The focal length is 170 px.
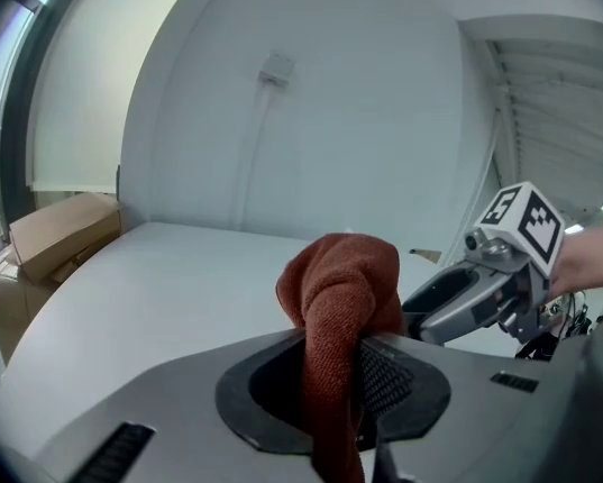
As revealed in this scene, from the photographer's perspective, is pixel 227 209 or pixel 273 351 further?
pixel 227 209

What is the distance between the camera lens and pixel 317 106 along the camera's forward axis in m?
0.467

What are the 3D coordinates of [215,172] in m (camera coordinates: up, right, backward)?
(0.201, -0.256, -0.462)

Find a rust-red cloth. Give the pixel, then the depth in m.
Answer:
(339, 298), 0.083 m

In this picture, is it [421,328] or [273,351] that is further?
[421,328]

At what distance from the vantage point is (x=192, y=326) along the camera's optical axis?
0.200m

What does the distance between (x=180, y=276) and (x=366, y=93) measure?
0.788m

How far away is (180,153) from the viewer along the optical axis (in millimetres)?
402

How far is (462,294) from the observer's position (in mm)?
106

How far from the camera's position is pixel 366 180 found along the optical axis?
0.645m

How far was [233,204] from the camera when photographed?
0.522 meters

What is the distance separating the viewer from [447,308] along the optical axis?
0.108 meters

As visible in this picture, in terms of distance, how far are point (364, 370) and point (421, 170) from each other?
101.2 cm

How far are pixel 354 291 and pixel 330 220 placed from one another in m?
0.597

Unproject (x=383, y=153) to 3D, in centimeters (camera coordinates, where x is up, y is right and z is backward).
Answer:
(37.7, 33.4, -61.7)

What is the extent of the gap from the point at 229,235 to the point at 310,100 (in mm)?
490

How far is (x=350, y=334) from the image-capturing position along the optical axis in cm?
7.4

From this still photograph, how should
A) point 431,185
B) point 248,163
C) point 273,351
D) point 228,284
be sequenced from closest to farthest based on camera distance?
1. point 273,351
2. point 228,284
3. point 248,163
4. point 431,185
